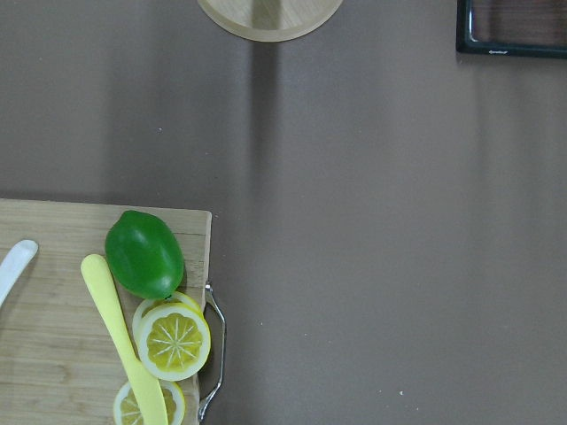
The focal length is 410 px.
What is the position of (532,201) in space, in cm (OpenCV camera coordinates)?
(22.0, -0.9, 36.2)

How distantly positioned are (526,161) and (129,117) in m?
0.354

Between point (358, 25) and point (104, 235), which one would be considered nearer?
point (104, 235)

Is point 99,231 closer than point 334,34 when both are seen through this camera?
Yes

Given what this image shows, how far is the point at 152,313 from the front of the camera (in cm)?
32.8

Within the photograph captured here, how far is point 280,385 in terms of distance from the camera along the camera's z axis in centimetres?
35.4

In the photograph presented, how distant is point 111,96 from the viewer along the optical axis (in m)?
0.363

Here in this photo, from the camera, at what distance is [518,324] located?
0.358m

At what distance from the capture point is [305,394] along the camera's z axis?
0.354 m

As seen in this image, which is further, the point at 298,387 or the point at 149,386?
the point at 298,387

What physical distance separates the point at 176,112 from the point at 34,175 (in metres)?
0.136

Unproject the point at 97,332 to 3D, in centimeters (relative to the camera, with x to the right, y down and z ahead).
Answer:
(-15.6, 10.1, 34.0)

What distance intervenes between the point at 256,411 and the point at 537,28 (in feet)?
1.365

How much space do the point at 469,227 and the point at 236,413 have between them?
0.848 ft

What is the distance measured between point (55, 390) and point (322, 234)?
0.851 ft

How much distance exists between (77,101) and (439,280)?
356 mm

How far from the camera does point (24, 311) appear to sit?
34.1 centimetres

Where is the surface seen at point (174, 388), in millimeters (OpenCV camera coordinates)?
(-90, 145, 335)

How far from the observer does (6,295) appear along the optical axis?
0.341 m

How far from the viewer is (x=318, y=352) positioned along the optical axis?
1.166ft

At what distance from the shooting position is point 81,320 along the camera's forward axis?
341 mm
